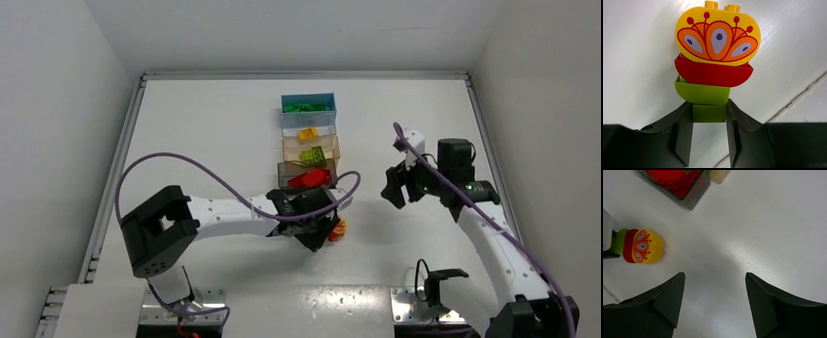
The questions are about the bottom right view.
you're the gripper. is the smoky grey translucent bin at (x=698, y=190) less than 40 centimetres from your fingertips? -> yes
